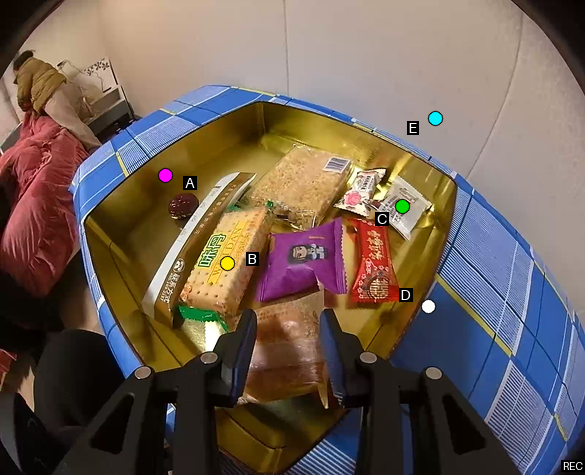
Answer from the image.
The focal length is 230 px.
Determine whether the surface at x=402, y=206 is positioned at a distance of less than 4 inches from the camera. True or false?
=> False
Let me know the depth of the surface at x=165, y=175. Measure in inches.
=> 8.6 inches
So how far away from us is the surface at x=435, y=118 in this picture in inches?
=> 10.0 inches
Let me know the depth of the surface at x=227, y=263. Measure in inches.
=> 5.8 inches
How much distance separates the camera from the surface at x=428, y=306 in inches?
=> 6.2 inches
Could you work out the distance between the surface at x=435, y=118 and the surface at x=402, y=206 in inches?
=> 9.0 inches
